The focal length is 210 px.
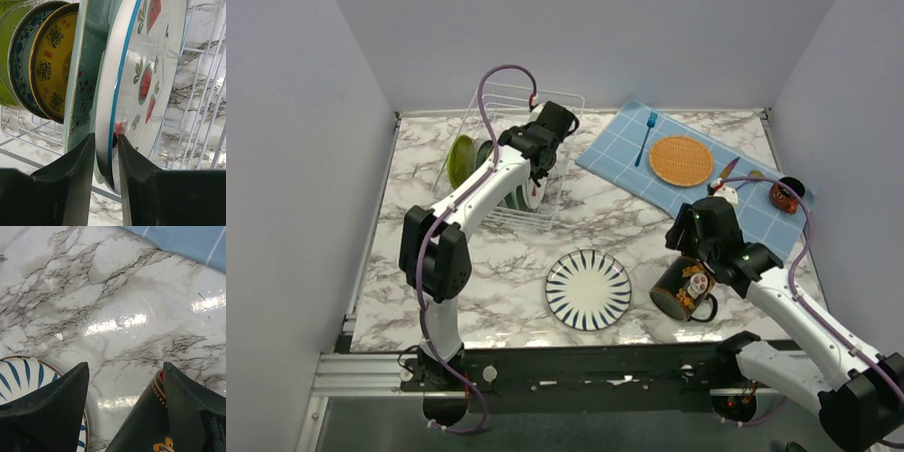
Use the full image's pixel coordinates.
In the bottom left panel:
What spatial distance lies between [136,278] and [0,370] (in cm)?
24.2

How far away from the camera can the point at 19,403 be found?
0.272 ft

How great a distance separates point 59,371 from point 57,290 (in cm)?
11.2

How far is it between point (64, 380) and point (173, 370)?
59mm

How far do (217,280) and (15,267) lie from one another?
0.284 m

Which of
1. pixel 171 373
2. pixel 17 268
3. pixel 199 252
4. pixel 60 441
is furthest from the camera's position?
pixel 17 268

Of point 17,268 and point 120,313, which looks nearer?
point 120,313

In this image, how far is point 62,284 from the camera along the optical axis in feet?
0.996

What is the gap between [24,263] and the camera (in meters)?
0.325

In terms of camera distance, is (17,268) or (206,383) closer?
(206,383)

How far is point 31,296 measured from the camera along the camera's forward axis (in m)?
0.322

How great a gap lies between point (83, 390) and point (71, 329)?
0.179 m

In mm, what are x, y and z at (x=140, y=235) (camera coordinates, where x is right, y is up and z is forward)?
(32, 122, 247)

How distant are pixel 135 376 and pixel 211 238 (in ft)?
0.612

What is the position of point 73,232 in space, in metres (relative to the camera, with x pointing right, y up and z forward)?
(-0.053, 0.144, 0.294)

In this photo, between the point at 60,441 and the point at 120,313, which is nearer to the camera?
the point at 60,441

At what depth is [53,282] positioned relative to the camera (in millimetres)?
309

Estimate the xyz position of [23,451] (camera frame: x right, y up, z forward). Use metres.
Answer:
(-0.026, -0.033, 0.065)

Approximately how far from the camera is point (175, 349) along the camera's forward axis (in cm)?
25.3

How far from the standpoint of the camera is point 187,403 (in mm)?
80

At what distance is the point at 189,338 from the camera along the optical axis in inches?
9.70

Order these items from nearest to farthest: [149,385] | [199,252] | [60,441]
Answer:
[60,441]
[149,385]
[199,252]

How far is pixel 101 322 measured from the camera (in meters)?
0.285
